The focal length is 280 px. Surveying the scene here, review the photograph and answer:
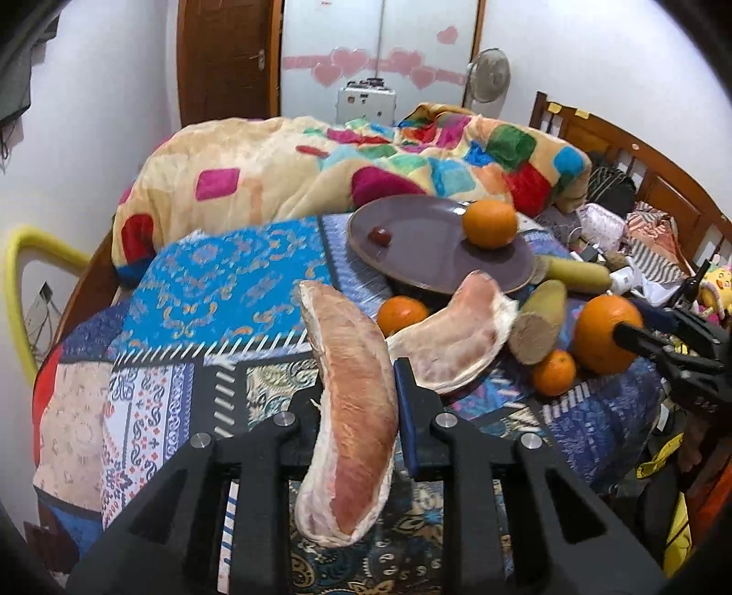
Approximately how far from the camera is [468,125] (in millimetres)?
746

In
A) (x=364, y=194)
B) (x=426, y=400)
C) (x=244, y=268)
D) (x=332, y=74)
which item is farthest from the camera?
(x=332, y=74)

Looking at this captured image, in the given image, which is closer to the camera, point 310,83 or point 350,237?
point 350,237

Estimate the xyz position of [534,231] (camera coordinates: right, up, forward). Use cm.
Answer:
(23.6, 9.0, 34.1)

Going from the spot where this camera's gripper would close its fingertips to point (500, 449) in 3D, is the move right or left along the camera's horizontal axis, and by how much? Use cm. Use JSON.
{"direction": "right", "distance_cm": 3.8}

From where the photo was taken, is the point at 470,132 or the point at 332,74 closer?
the point at 470,132

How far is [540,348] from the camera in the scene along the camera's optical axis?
148mm

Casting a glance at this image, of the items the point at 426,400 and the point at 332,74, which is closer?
the point at 426,400

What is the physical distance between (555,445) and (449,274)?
6.80 inches

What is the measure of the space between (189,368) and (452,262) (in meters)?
0.246

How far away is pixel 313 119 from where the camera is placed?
0.857 m

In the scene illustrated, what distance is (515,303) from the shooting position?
194 mm

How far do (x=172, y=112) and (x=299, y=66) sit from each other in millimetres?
1320

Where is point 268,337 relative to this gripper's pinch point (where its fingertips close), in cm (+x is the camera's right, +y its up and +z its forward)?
(-7.1, 0.4, 6.4)

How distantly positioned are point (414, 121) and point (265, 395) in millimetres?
1241

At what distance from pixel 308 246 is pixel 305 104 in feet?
6.237

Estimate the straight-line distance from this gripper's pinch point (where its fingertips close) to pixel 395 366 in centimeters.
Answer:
2.5

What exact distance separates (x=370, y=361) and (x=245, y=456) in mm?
53

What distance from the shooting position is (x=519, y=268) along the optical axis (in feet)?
0.819

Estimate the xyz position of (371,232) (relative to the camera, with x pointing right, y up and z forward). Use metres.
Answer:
(0.004, 0.063, 0.277)

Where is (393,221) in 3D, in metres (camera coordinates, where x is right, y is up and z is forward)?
(0.030, 0.083, 0.311)

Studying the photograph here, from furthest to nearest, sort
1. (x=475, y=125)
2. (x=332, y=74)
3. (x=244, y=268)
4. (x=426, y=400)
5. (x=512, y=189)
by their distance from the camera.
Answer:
1. (x=332, y=74)
2. (x=475, y=125)
3. (x=512, y=189)
4. (x=244, y=268)
5. (x=426, y=400)

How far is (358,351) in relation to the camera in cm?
9.8

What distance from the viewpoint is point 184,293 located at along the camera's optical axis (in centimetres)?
22.1

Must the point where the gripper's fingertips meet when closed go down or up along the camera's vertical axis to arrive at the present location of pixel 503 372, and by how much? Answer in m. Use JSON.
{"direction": "down", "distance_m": 0.021}

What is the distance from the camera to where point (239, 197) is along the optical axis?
1.491 ft

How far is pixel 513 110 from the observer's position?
4.690 ft
